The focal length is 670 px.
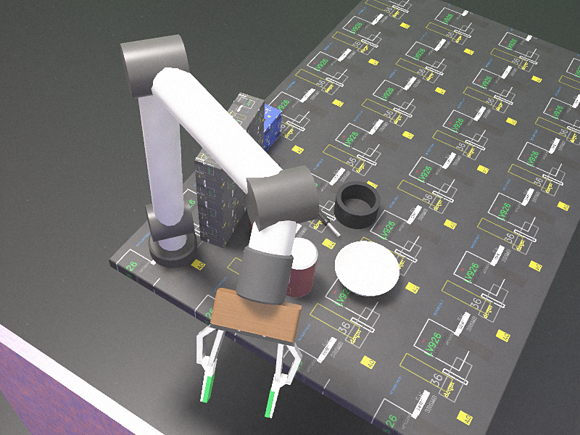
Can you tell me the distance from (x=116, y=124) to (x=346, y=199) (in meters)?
1.34

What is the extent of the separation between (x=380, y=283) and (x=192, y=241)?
0.39 meters

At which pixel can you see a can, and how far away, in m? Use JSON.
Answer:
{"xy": [302, 267], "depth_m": 1.252}

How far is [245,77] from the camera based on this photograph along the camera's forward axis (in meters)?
2.75

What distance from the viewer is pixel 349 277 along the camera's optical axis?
1369 mm

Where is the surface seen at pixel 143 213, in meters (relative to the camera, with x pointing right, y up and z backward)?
(-0.500, 0.014, -2.289)

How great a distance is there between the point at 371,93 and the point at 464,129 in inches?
9.92

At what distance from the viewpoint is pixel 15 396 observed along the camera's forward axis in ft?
3.98

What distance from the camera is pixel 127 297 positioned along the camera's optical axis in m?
2.08

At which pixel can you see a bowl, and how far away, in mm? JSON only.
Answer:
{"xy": [367, 268], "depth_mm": 1385}

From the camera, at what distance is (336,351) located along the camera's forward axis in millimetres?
1269

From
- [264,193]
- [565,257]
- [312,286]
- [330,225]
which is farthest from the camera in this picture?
[565,257]

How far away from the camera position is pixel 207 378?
2.929ft

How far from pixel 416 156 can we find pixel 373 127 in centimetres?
13.4

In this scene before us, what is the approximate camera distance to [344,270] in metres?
1.37

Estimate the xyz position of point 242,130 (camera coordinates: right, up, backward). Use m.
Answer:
(-0.063, 0.115, -0.888)

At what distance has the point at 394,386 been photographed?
4.046 feet

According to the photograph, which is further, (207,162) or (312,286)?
(312,286)

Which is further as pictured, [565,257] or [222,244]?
[565,257]
